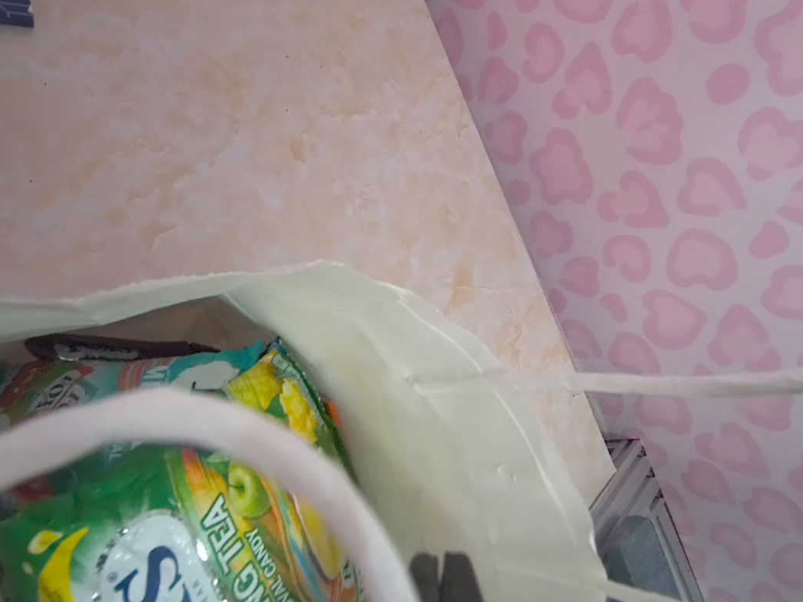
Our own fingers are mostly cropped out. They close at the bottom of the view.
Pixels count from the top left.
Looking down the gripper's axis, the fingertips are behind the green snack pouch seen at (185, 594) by 2.0 inches.
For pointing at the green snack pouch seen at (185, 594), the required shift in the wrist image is down.
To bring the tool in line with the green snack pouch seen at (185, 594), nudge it left.
